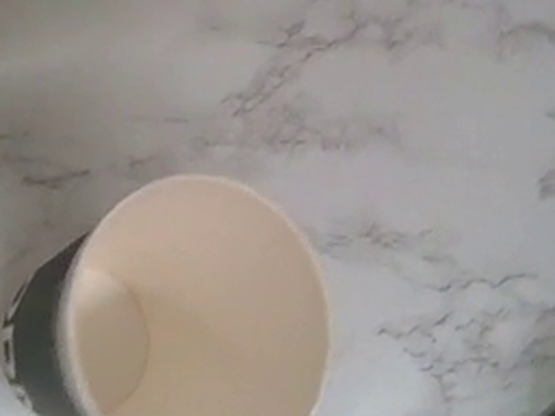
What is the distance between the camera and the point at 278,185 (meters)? Estimated at 0.408m.
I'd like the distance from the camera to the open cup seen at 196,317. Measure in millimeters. It's 324mm away.
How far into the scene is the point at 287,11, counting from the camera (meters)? About 0.433m from the camera.
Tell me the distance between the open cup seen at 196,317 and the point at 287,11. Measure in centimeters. 18.3cm or so.
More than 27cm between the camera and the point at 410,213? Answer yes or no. yes
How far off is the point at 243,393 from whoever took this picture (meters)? That's 0.287m.
